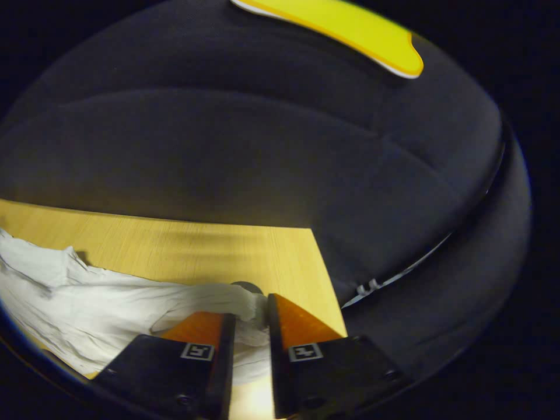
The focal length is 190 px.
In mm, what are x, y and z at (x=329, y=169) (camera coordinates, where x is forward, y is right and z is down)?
(204, 58, -52)

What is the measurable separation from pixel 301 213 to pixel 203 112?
0.207 m

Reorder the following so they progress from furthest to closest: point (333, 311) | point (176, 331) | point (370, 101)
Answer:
1. point (333, 311)
2. point (370, 101)
3. point (176, 331)

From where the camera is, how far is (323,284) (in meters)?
0.268

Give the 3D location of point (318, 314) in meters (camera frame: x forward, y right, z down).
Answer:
(0.222, 0.060, 0.166)

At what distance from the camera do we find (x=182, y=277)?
207mm

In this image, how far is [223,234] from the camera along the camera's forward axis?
288 mm

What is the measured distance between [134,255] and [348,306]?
570 millimetres

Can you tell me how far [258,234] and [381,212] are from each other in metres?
0.218

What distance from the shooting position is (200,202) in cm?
22.6

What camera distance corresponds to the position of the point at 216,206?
0.239 metres

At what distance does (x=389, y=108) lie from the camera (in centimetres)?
13.3

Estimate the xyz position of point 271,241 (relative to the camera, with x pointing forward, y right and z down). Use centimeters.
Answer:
(30.9, -1.3, 6.1)

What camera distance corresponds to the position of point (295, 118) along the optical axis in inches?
5.71

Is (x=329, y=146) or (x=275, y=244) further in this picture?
(x=275, y=244)

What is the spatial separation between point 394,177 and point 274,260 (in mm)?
225

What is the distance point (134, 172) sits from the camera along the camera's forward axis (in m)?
0.161

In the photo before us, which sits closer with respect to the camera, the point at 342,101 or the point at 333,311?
the point at 342,101

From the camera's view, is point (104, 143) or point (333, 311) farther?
point (333, 311)

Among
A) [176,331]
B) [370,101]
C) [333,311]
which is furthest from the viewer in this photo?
[333,311]

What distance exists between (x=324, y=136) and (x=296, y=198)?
10.3 cm

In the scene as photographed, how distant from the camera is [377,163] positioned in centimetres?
19.8

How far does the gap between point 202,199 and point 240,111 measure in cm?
13.8
